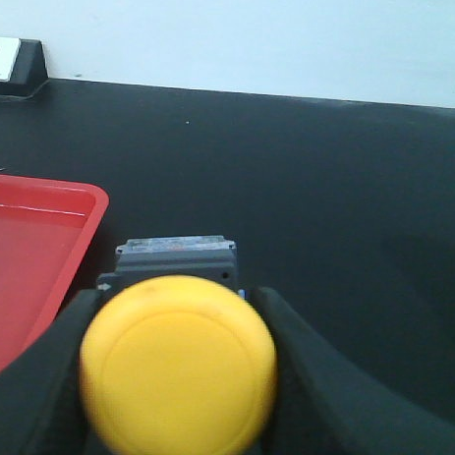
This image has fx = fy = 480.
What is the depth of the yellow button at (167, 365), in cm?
8.9
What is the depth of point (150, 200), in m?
0.592
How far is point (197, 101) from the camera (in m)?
0.817
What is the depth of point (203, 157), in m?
0.675
